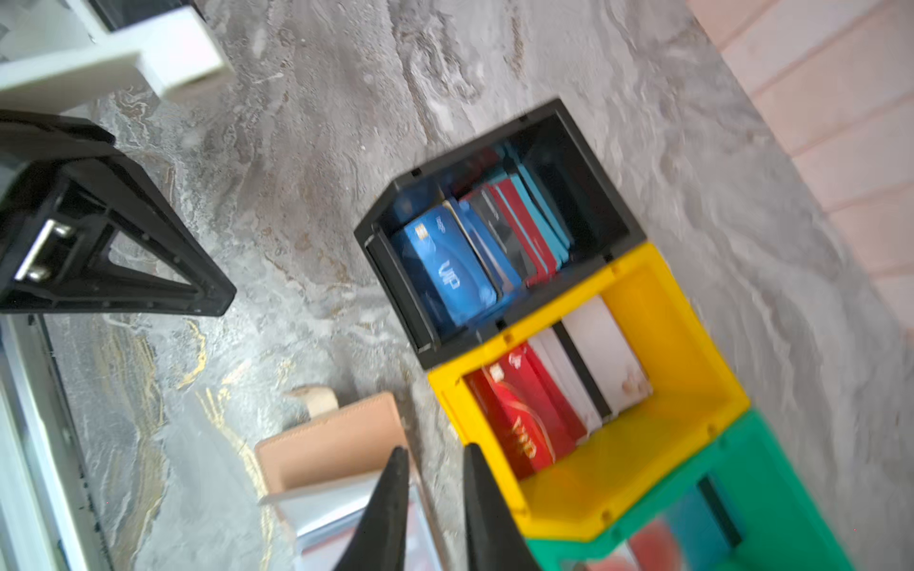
Query: Left or right: which way must the jaws travel to line up with the holder at <331, 445>?
Result: Pretty sure it's left.
Query: Would the hand remain short of the holder at <331, 445> following a 2 in forward move along its axis?
Result: yes
